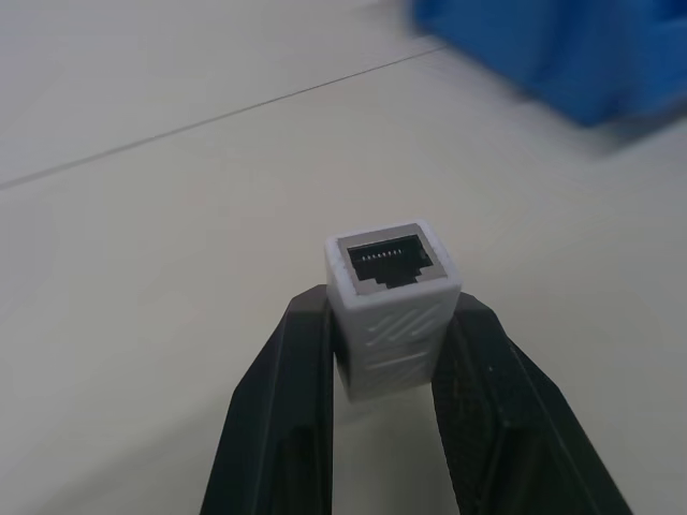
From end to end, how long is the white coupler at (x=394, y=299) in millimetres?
Approximately 33 mm.
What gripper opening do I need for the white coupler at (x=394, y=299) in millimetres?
Approximately 21 mm.
